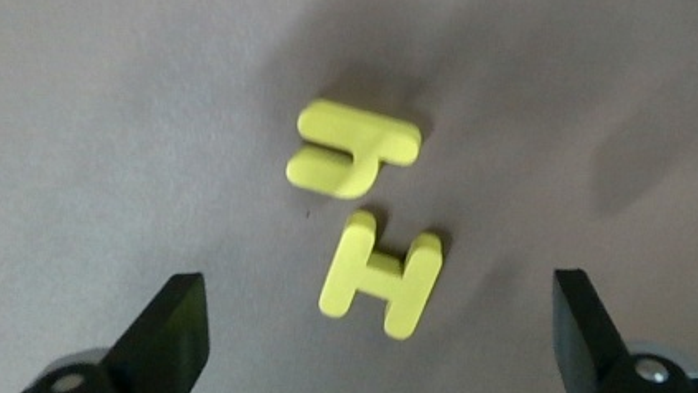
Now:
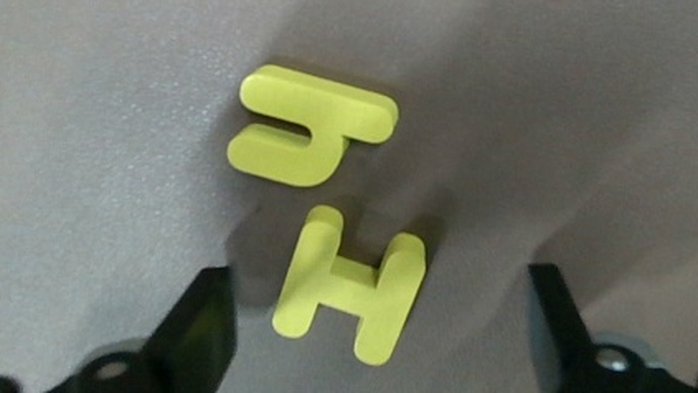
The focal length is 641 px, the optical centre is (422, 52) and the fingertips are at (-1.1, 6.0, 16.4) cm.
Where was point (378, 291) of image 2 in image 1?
[404, 280]
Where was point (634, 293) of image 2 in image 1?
[610, 283]
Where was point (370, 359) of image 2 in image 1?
[396, 334]
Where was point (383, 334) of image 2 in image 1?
[407, 314]
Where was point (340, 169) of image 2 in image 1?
[375, 183]
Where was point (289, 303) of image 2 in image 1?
[332, 288]
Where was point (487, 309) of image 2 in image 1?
[492, 294]
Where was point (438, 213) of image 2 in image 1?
[453, 217]
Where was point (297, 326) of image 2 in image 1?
[339, 307]
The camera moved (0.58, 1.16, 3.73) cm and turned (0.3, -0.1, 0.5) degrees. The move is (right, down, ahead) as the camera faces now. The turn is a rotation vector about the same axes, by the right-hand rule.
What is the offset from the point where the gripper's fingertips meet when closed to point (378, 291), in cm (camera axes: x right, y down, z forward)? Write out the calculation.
Same point in image 1: (404, 280)
Lens distortion: small
With the camera's turn undone = (404, 280) rotated by (-0.3, 0.1, -0.5) degrees = (407, 284)
Disparity in x = 407 - 378 = 29 px
Pixels from centre = 407 - 422 = -15 px
Depth = (focal length * move right - pixels from centre * move ahead) / disparity = (641 * 0.58 - (-15) * 3.73) / 29 = (371.78 - (-55.95)) / 29 = 427.73 / 29 = 14.7 cm
Right of the camera = (x - centre x) * depth / focal length = (378 - 422) * 14.7 / 641 = -1.0 cm
Down from the camera = (y - centre y) * depth / focal length = (291 - 52) * 14.7 / 641 = 5.5 cm
From the fingertips = (right, down, depth) - fingertips = (-1.0, 5.5, 14.7) - (-1.1, 6.0, 16.4) = (0.1, -0.5, -1.7) cm
Between the fingers? yes
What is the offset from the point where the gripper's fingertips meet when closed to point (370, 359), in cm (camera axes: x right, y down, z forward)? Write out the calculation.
Same point in image 1: (396, 334)
Lens distortion: small
With the camera's turn undone = (396, 334) rotated by (-0.3, 0.1, -0.5) degrees = (400, 338)
Disparity in x = 400 - 370 = 30 px
Pixels from centre = 400 - 422 = -22 px
Depth = (focal length * move right - pixels from centre * move ahead) / disparity = (641 * 0.58 - (-22) * 3.73) / 30 = (371.78 - (-82.06)) / 30 = 453.84 / 30 = 15.1 cm
Right of the camera = (x - centre x) * depth / focal length = (370 - 422) * 15.1 / 641 = -1.2 cm
Down from the camera = (y - centre y) * depth / focal length = (359 - 52) * 15.1 / 641 = 7.2 cm
From the fingertips = (right, down, depth) - fingertips = (-1.2, 7.2, 15.1) - (-1.1, 6.0, 16.4) = (-0.1, 1.2, -1.3) cm
Between the fingers? maybe
